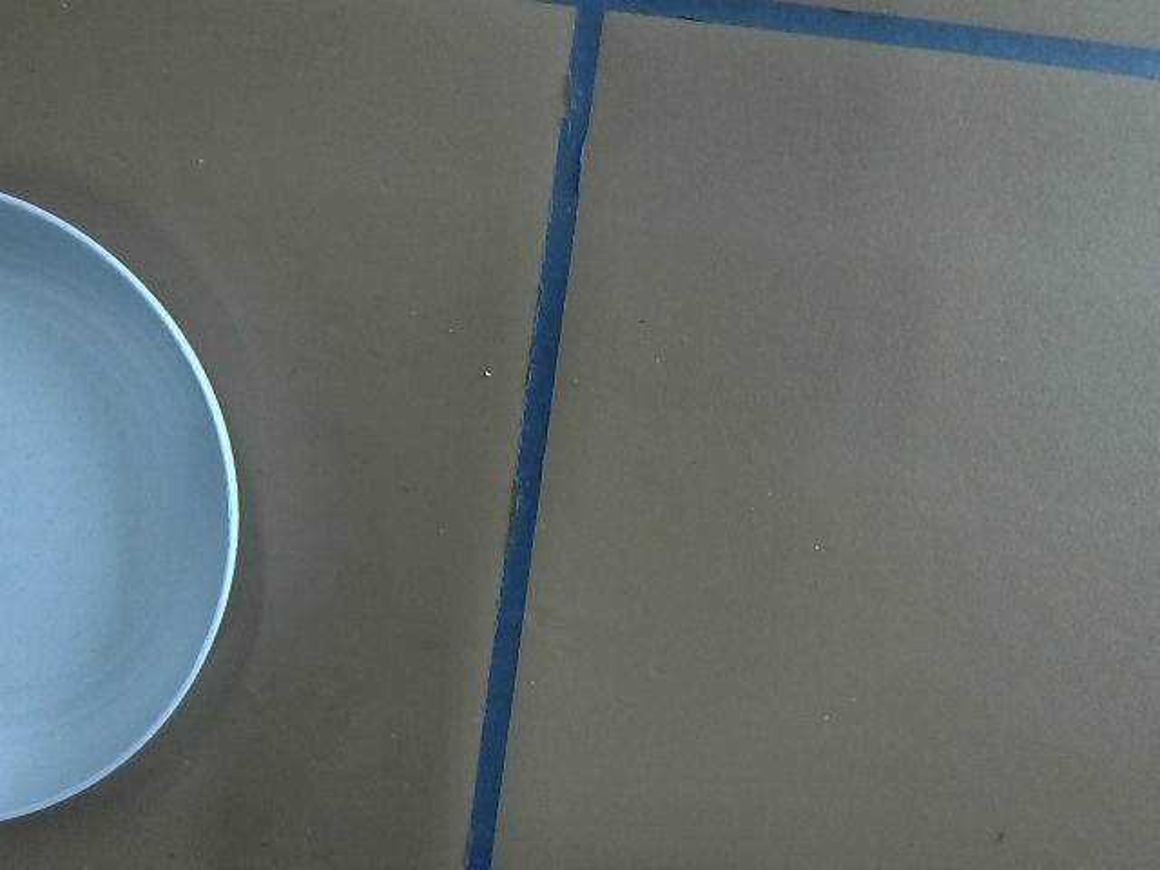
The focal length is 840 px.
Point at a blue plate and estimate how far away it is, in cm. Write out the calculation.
Location: (118, 484)
Edge pixels: (118, 263), (118, 763)
Size in the image = 763 - 263 = 500 px
Actual size ≈ 17.2 cm
Depth = focal length · actual size / size in the image = 840 · 17.2 / 500 = 28.9 cm
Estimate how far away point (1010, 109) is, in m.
0.295
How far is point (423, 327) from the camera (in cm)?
30.5
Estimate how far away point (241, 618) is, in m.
0.313
